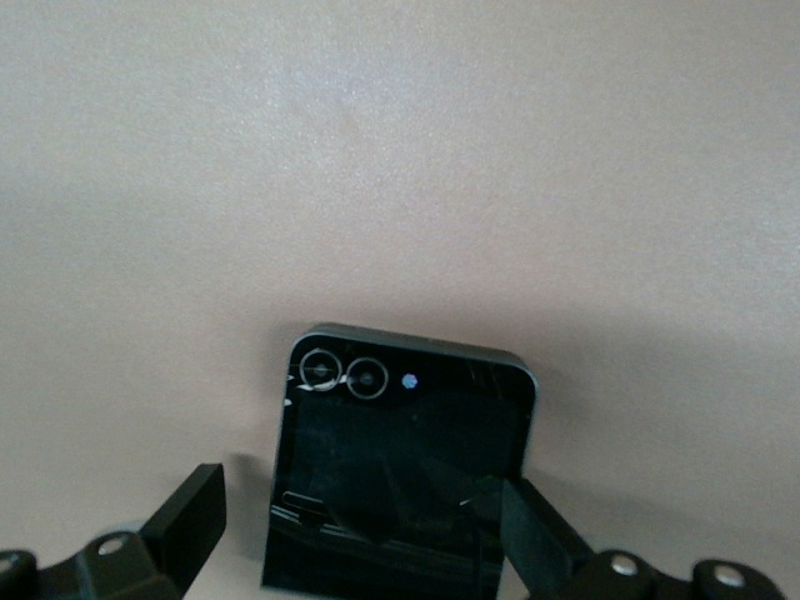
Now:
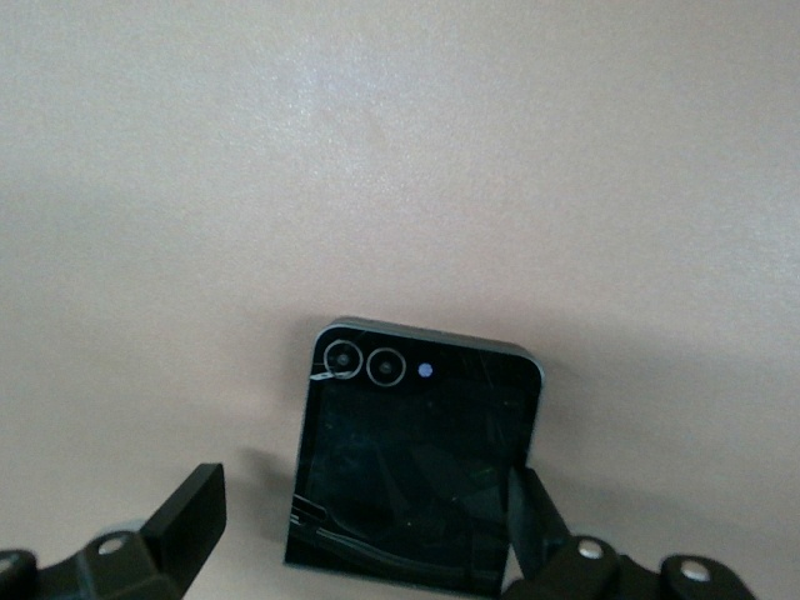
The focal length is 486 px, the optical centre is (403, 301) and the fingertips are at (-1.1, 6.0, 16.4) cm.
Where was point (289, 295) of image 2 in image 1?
[261, 300]
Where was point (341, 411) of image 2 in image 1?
[320, 423]
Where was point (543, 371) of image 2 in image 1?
[536, 380]
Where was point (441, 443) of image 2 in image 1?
[427, 456]
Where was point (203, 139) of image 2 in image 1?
[164, 134]
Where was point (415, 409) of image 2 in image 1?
[399, 422]
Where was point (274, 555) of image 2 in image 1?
[251, 576]
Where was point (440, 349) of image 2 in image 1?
[425, 359]
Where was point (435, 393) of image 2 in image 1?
[420, 405]
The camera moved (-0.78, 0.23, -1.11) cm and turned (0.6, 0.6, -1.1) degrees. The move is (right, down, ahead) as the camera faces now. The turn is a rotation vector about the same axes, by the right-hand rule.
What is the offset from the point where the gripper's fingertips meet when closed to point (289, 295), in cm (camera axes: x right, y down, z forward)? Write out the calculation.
Match in image 1: (261, 300)
Lens distortion: small
With the camera's turn undone = (261, 300) rotated by (-0.6, -0.6, 1.1) degrees = (255, 302)
Shift in x = 255 - 289 = -34 px
Pixels from centre = 255 - 403 = -148 px
Depth = (focal length * move right - pixels from centre * move ahead) / shift = (486 * (-0.78) - (-148) * (-1.11)) / (-34) = (-379.08 - 164.28) / (-34) = -543.36 / (-34) = 16.0 cm
Right of the camera = (x - centre x) * depth / focal length = (289 - 403) * 16.0 / 486 = -3.8 cm
Down from the camera = (y - centre y) * depth / focal length = (295 - 301) * 16.0 / 486 = -0.2 cm
From the fingertips = (right, down, depth) - fingertips = (-3.8, -0.2, 16.0) - (-1.1, 6.0, 16.4) = (-2.7, -6.2, -0.4) cm
Would the fingertips close on that exact spot? no
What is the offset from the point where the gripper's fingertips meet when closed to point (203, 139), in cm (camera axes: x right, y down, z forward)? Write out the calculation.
Match in image 1: (164, 134)
Lens distortion: small
With the camera's turn undone = (164, 134) rotated by (-0.6, -0.6, 1.1) degrees = (162, 134)
Shift in x = 162 - 203 = -41 px
Pixels from centre = 162 - 403 = -241 px
Depth = (focal length * move right - pixels from centre * move ahead) / shift = (486 * (-0.78) - (-241) * (-1.11)) / (-41) = (-379.08 - 267.51) / (-41) = -646.59 / (-41) = 15.8 cm
Right of the camera = (x - centre x) * depth / focal length = (203 - 403) * 15.8 / 486 = -6.5 cm
Down from the camera = (y - centre y) * depth / focal length = (139 - 301) * 15.8 / 486 = -5.3 cm
From the fingertips = (right, down, depth) - fingertips = (-6.5, -5.3, 15.8) - (-1.1, 6.0, 16.4) = (-5.4, -11.3, -0.6) cm
Would the fingertips close on that exact spot? no
